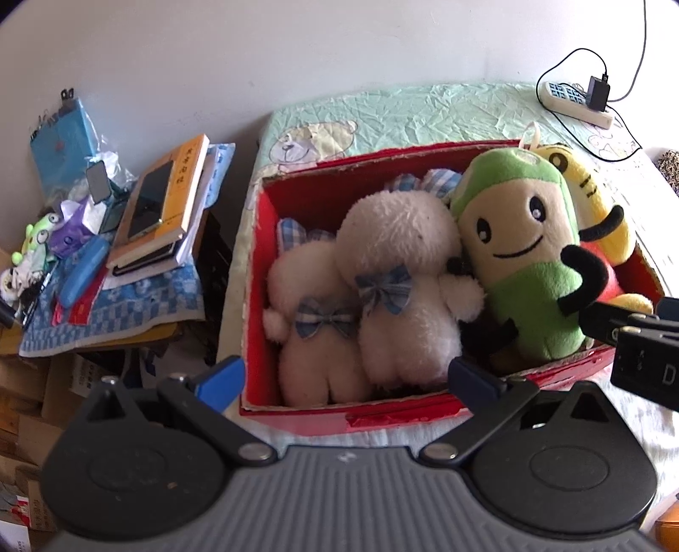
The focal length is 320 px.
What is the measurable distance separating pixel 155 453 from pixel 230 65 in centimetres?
66.7

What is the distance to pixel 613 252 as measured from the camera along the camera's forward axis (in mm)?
167

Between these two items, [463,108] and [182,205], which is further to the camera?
[463,108]

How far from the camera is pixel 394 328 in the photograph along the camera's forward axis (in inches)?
6.48

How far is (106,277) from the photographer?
0.423 m

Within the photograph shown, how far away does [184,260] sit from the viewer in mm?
391

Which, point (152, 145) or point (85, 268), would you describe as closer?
point (85, 268)

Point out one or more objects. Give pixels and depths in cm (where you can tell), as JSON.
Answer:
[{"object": "blue case", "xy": [82, 272], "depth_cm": 41.9}, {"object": "red belly", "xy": [598, 253]}, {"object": "red cardboard box", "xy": [381, 417], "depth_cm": 15.1}]

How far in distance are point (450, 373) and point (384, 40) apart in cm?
61.3

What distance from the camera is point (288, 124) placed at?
53.7 centimetres

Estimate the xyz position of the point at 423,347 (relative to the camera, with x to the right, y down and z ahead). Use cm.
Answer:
(3.6, 3.3, 15.2)

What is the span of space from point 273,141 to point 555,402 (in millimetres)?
560

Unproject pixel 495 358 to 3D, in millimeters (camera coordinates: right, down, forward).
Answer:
(80, 42, 158)

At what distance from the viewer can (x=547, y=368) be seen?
13.9 cm

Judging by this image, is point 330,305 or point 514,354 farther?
point 330,305

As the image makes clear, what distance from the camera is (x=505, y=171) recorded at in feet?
0.484

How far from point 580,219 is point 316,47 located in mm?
555

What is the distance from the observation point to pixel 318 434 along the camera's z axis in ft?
0.787
